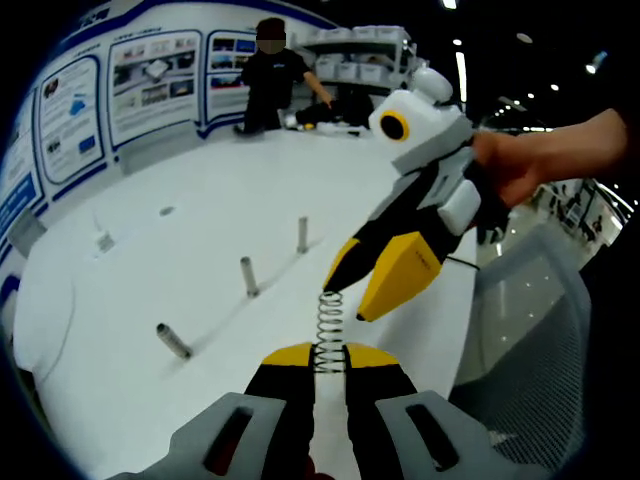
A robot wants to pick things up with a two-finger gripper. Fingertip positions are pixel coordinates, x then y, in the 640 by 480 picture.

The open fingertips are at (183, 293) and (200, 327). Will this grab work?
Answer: No

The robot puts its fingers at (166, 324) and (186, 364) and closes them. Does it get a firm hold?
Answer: Yes

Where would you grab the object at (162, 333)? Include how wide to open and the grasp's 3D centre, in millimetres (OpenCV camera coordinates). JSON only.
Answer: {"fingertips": [[162, 354], [188, 333]], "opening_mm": 40, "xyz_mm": [-148, 99, 157]}

